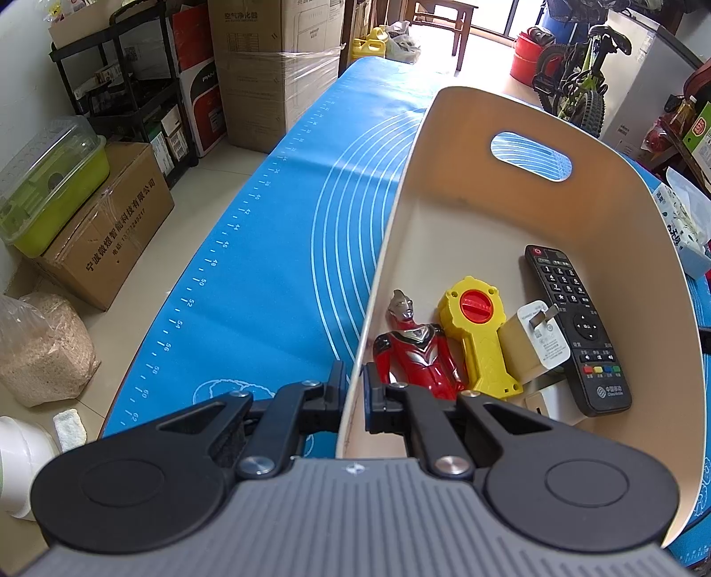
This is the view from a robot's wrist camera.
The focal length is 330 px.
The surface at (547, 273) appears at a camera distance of 0.23m.
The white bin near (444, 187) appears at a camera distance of 0.29m.
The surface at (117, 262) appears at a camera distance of 0.66m.
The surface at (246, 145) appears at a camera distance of 1.00m.
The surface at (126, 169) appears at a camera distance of 0.61m.
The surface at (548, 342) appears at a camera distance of 0.18m.
